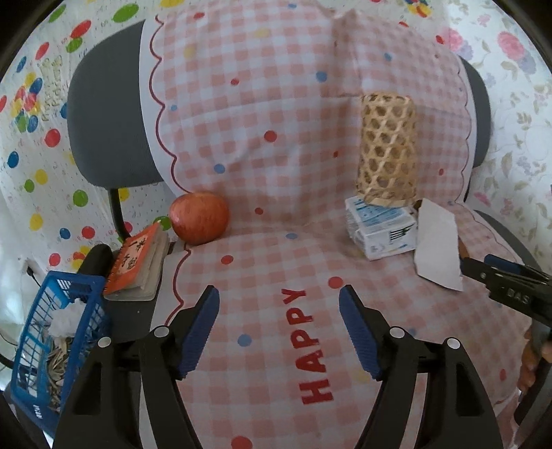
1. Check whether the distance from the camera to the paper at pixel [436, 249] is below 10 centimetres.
No.
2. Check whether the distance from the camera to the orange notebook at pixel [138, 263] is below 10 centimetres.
No.
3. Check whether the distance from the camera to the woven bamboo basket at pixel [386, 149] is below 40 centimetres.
Yes.
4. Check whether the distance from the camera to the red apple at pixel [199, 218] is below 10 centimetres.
No.
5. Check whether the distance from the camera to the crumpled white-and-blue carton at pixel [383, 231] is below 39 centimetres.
Yes.
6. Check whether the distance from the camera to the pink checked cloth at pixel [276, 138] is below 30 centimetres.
Yes.
